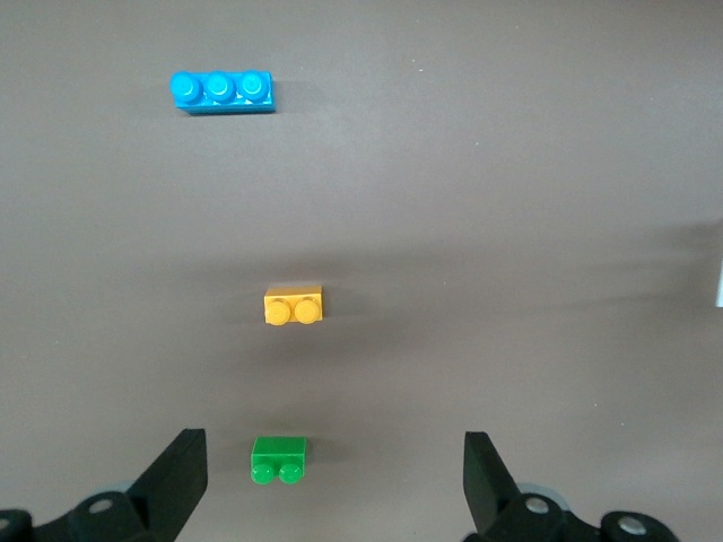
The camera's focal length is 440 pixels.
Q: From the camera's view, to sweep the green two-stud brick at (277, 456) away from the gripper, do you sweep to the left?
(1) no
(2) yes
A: 2
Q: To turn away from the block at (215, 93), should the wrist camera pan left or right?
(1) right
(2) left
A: 1
